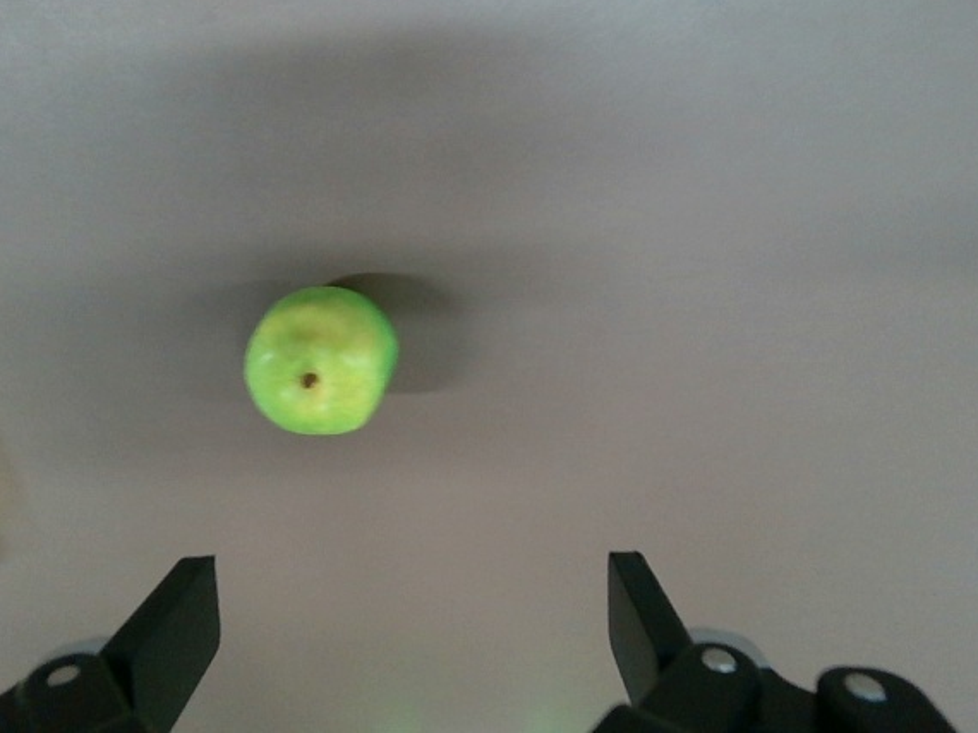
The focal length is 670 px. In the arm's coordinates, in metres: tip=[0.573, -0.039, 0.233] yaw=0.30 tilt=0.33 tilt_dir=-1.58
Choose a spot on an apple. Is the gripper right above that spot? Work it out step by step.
Apple: pixel (319, 359)
Where the gripper would land: (476, 252)
Error right in the picture: about -0.076 m
Error up in the picture: about -0.036 m
Picture right, in the arm's axes = (cos(yaw), sin(yaw)) = (cos(0.30), sin(0.30)) = (0.955, 0.296)
Picture up, in the arm's axes = (-sin(yaw), cos(yaw)) = (-0.296, 0.955)
Move = error right * picture right + error up * picture up = -0.076 * (0.955, 0.296) + (-0.036) * (-0.296, 0.955) = (-0.062, -0.057) m
New position = tip + move = (0.573, -0.039) + (-0.062, -0.057) = (0.511, -0.096) m
Distance to move = sqrt((-0.062)^2 + (-0.057)^2) = 0.084 m
Lined up (within 0.02 m)? 0.084 >= 0.02, so no
